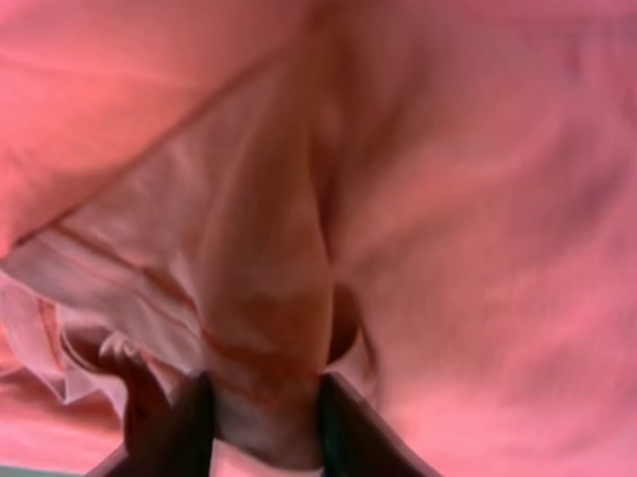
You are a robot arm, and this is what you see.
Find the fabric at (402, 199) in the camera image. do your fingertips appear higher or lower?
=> Lower
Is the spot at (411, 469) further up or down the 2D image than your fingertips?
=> Down
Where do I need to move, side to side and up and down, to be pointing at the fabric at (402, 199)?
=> 3.4 cm right and 3.5 cm up
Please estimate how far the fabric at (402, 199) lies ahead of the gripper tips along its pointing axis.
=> Approximately 2.8 cm
